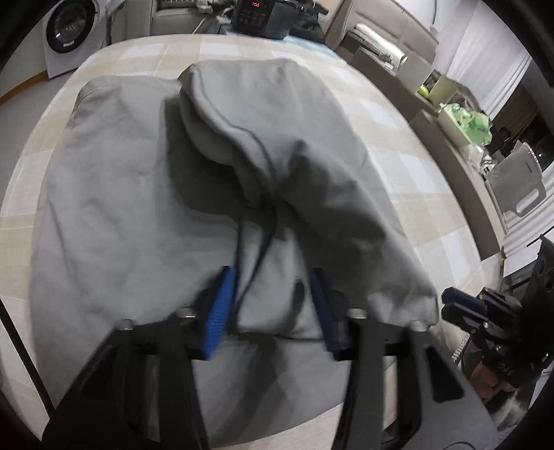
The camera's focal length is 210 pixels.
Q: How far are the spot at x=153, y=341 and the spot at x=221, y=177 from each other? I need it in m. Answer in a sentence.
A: Between the spot at x=153, y=341 and the spot at x=221, y=177, the distance is 0.125 m.
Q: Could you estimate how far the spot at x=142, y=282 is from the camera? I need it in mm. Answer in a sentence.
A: In camera coordinates, the spot at x=142, y=282 has a depth of 108 mm.
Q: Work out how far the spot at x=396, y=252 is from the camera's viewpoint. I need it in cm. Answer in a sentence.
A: From where the picture was taken, the spot at x=396, y=252 is about 12.5 cm away.
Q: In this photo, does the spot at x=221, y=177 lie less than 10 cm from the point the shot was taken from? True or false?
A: false
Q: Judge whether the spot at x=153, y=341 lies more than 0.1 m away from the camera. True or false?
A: false
